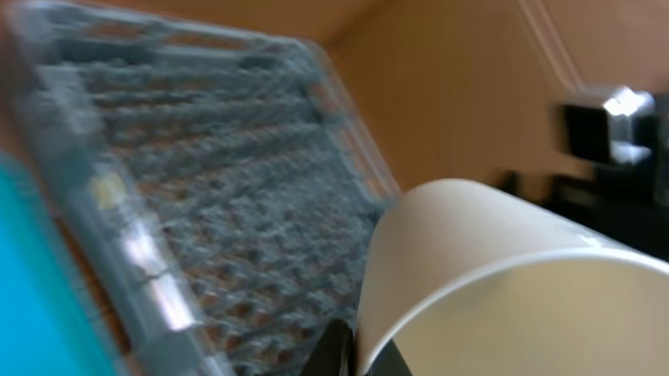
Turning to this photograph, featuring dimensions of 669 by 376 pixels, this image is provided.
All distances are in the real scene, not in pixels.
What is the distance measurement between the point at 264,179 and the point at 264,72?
0.204 m

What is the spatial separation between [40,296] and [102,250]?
0.194 feet

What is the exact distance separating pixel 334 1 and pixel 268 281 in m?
0.615

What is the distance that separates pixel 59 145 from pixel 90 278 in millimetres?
129

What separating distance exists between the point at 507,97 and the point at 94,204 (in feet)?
2.614

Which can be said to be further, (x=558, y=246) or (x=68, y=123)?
(x=68, y=123)

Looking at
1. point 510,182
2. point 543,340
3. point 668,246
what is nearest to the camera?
point 543,340

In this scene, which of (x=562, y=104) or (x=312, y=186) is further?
(x=312, y=186)

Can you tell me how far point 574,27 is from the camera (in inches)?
30.37

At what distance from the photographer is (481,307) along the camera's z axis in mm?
125

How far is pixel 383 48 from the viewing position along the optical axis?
984 mm

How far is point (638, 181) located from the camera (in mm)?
234

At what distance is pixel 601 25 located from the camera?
0.746m

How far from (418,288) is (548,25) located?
0.907m

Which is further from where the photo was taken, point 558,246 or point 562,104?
point 562,104

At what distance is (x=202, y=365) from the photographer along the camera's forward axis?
350mm

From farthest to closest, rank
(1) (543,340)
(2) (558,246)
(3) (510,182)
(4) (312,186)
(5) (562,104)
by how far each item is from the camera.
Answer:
(4) (312,186) → (3) (510,182) → (5) (562,104) → (1) (543,340) → (2) (558,246)

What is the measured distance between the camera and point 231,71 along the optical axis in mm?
646

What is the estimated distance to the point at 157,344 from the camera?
0.369 metres

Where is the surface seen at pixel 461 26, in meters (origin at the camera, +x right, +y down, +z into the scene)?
(0.284, -0.358, 0.882)

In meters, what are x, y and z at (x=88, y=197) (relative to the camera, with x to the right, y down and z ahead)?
(-0.222, 0.009, 0.372)

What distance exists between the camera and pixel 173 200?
491mm

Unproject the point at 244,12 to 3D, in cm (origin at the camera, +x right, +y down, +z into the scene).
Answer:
(-16.4, -31.9, 74.6)
